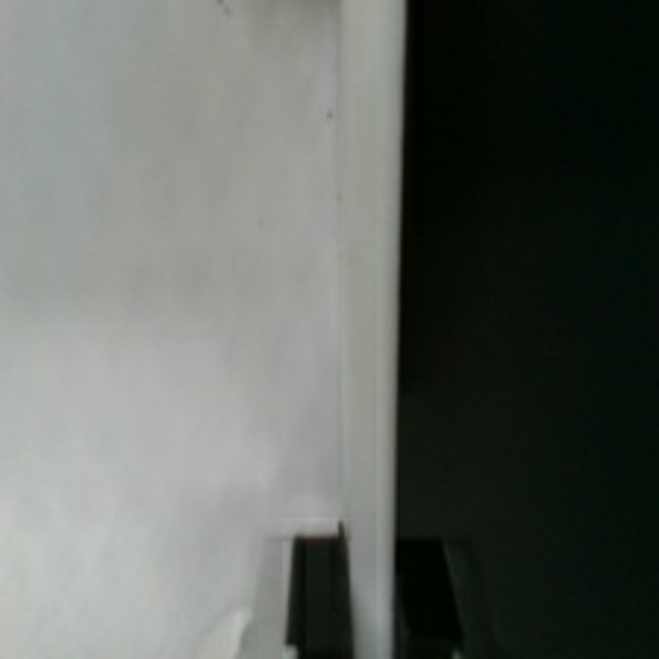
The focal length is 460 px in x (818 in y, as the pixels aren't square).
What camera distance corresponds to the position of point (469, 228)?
0.372 feet

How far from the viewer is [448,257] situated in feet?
0.376

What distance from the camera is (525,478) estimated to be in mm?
127
